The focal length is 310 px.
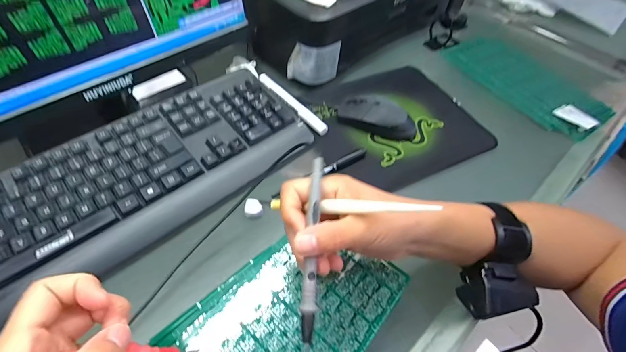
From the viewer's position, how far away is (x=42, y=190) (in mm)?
315

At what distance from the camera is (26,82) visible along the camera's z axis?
12.44 inches

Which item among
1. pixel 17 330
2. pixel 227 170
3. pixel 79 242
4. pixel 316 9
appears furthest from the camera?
pixel 316 9

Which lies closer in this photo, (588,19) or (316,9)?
(316,9)

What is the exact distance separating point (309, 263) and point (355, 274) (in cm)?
10.3

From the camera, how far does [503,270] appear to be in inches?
11.13

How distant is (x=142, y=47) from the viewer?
368 mm

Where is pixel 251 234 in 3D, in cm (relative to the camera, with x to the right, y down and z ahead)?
(-7.0, 6.5, 35.0)

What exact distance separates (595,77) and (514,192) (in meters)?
0.366

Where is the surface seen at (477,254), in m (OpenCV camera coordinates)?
(0.143, 0.068, 0.278)

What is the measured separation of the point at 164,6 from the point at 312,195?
0.998ft

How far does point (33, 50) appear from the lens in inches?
11.87

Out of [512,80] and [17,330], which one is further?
[512,80]

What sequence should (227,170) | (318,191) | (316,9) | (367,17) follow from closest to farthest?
(318,191)
(227,170)
(316,9)
(367,17)

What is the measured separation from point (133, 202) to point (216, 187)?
86 millimetres

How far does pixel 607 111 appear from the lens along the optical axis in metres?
0.497

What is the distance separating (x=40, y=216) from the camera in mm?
301

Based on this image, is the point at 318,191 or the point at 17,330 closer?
the point at 17,330

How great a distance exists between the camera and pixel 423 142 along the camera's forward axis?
1.465 feet

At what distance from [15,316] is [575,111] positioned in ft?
2.221

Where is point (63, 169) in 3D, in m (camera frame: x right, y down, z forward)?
(-0.269, -0.007, 0.329)

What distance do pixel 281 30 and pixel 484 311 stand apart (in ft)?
1.404

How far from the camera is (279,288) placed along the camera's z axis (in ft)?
0.954
